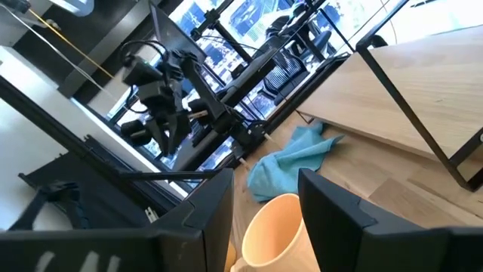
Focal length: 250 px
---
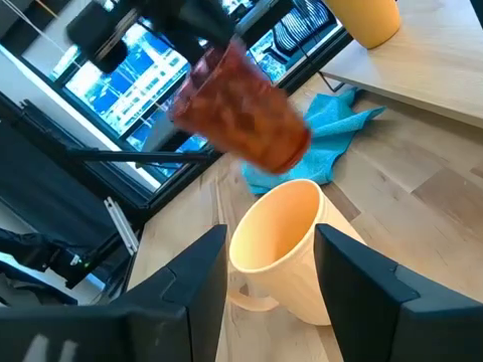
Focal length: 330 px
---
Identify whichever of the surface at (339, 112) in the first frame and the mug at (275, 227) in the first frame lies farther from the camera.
surface at (339, 112) in the first frame
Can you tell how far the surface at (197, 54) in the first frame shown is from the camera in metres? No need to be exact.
1.1
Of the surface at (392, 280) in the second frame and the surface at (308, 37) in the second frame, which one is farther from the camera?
surface at (308, 37) in the second frame
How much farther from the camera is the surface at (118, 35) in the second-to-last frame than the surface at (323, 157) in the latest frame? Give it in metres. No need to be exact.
2.7
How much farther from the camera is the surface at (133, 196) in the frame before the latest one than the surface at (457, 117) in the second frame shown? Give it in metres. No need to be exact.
0.5
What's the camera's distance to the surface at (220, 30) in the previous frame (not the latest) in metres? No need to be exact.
1.5
